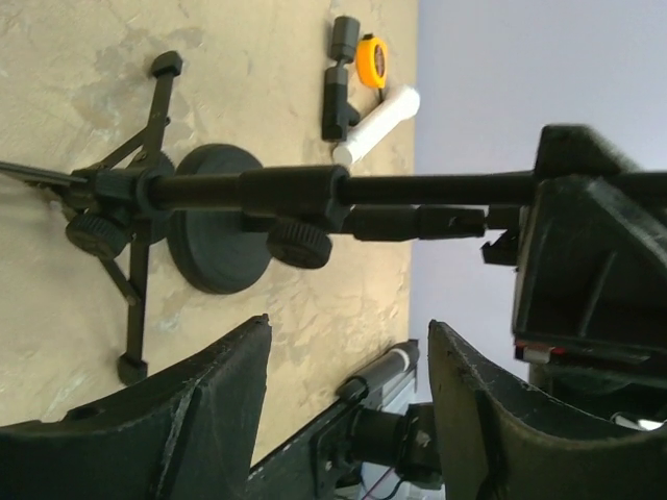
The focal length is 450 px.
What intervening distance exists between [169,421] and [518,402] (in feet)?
0.195

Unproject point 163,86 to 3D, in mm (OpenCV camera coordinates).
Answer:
(-98, -95, 269)

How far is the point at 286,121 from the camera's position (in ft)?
1.353

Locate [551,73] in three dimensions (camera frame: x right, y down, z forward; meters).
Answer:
(0.358, -0.290, 0.704)

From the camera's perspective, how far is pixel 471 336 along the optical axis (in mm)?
777

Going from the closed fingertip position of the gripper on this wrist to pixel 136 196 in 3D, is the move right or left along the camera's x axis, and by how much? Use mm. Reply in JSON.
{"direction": "left", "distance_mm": 82}

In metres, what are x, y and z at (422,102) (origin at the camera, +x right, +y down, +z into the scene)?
(0.161, -0.265, 0.794)

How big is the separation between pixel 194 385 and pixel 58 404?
0.628 feet

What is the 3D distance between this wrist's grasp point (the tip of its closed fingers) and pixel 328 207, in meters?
0.040

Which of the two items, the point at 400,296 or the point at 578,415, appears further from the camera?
the point at 400,296

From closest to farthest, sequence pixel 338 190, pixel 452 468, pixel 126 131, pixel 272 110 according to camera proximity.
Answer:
pixel 452 468, pixel 338 190, pixel 126 131, pixel 272 110

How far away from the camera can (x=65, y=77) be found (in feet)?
0.764

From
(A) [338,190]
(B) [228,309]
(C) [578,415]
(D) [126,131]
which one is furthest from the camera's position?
(B) [228,309]

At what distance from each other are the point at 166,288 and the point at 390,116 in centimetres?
38.3

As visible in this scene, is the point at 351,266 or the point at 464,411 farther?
the point at 351,266

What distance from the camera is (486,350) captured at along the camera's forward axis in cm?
76.6

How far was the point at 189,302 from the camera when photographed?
314 mm

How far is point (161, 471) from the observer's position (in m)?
0.072

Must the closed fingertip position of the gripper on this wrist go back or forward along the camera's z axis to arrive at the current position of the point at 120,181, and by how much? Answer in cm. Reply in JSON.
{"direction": "forward", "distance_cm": 3.5}

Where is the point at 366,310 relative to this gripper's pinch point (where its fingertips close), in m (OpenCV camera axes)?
(0.040, 0.058, 0.464)

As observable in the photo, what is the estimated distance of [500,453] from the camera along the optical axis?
0.214 feet

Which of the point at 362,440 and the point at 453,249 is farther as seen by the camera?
the point at 453,249

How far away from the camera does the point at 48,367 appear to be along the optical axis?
231 mm

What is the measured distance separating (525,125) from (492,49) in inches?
5.70

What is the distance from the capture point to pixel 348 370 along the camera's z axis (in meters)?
0.565

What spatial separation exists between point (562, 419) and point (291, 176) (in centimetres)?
11.4

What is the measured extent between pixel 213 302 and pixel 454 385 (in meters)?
0.264
